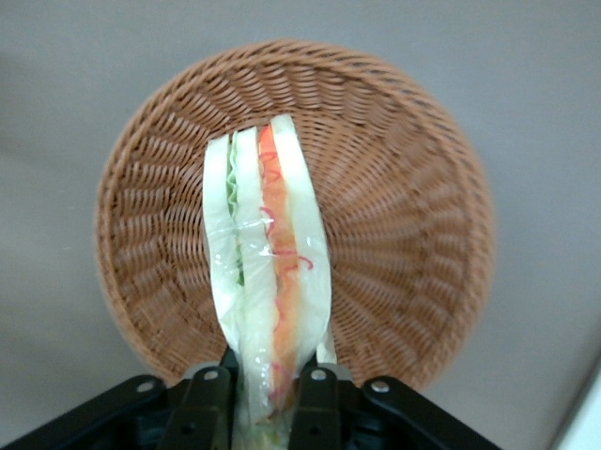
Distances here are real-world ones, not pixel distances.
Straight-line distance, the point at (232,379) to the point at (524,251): 11 inches.
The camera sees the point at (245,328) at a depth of 5 inches.
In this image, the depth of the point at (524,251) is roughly 12 inches.
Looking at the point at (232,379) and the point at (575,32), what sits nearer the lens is the point at (232,379).
